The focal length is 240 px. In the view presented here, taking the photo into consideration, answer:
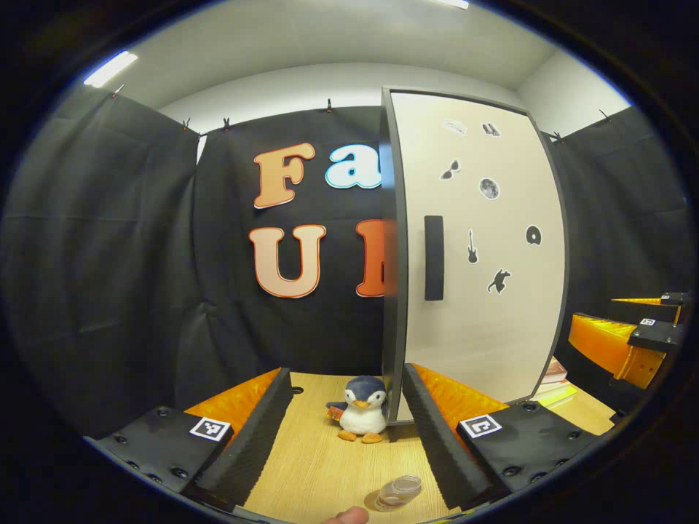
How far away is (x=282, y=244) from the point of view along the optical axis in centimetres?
90.6

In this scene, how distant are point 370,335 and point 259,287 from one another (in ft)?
1.678

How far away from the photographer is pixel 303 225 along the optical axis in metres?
0.905

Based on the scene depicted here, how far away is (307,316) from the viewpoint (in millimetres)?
902

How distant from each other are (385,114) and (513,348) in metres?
0.621

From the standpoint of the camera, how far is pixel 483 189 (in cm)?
36.2

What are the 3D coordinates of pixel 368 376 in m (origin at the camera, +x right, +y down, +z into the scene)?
(0.047, 0.320, 0.508)

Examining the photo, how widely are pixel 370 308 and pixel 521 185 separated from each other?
70.8cm

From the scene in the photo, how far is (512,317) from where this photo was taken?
1.194 ft

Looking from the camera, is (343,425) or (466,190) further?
(343,425)

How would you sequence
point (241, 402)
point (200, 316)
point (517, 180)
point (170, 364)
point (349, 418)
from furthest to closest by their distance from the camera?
point (200, 316) → point (170, 364) → point (349, 418) → point (517, 180) → point (241, 402)

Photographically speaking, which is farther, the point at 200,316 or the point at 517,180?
the point at 200,316

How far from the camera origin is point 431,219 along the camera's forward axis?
1.106ft

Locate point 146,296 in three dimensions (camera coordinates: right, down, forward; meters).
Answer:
(-0.752, 0.144, 0.613)

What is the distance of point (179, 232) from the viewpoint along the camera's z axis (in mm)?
805

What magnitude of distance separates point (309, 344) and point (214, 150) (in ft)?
3.819

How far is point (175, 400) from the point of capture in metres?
0.592

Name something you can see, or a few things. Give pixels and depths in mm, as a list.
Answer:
- cabinet door (483, 255): 365 mm
- penguin plush (361, 415): 467 mm
